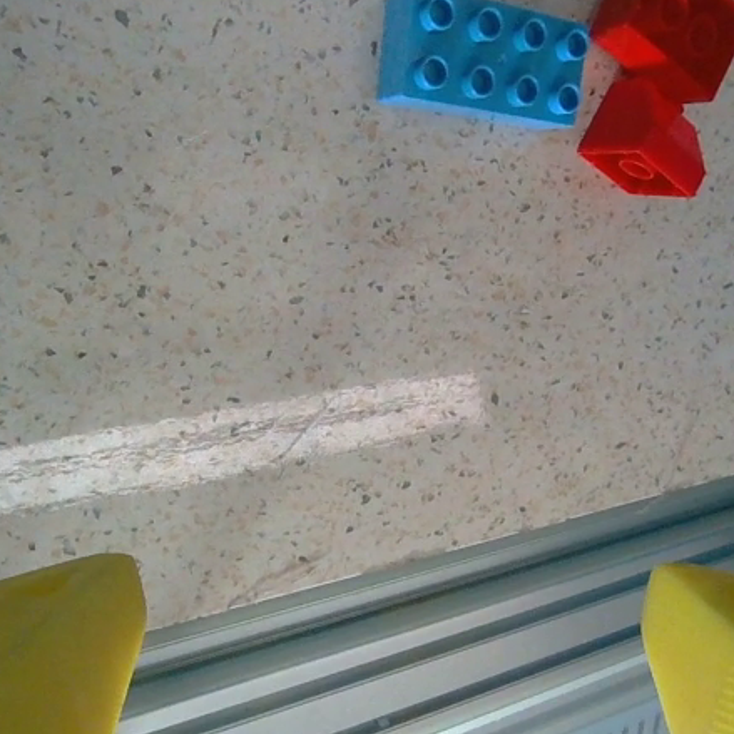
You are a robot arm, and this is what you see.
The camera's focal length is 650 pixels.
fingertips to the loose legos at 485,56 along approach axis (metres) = 0.148
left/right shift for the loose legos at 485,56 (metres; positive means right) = 0.027
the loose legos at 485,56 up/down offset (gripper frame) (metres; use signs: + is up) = 0.064
